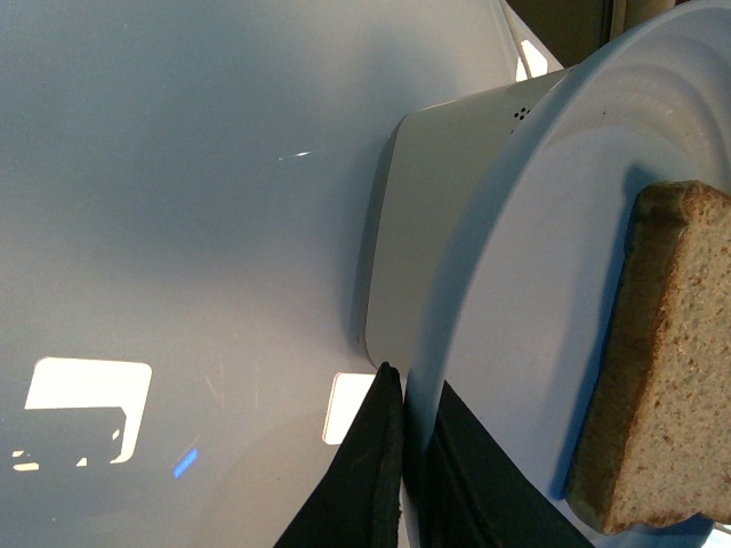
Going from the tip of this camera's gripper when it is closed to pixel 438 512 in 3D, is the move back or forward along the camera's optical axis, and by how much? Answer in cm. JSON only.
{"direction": "back", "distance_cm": 3.6}

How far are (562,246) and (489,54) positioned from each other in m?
0.474

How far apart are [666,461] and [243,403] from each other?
0.274 meters

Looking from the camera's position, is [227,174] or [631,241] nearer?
[631,241]

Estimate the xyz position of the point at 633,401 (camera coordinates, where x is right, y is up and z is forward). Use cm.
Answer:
(8.5, -3.9, 14.3)

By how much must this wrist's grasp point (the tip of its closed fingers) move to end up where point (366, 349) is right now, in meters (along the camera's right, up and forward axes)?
(-0.008, -0.042, 0.313)

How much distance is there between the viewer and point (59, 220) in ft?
0.868

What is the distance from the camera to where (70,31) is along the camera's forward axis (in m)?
0.264

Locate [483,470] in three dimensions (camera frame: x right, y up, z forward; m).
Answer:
(0.018, -0.030, 0.070)

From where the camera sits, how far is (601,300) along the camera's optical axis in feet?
0.479

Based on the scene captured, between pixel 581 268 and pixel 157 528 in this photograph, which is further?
pixel 157 528

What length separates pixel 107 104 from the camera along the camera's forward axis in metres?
0.279

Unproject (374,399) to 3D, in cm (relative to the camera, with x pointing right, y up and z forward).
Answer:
(0.2, -2.3, 8.7)

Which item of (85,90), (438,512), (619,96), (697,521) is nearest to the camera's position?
(438,512)

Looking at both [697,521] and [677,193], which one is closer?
[677,193]

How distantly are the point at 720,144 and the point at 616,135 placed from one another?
0.171 feet

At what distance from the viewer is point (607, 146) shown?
0.135 metres

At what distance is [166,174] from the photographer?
304mm

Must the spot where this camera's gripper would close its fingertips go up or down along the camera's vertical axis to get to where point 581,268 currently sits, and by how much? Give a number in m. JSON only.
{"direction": "up", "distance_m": 0.025}

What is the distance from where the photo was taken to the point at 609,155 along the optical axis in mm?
136

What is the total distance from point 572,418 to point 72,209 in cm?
28.4

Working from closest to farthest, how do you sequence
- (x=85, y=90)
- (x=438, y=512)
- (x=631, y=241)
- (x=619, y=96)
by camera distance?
(x=438, y=512) → (x=619, y=96) → (x=631, y=241) → (x=85, y=90)

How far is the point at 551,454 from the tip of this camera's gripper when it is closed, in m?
0.079

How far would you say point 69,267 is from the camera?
268mm

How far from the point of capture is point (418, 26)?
0.449 m

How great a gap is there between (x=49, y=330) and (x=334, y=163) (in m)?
0.241

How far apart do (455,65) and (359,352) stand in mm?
320
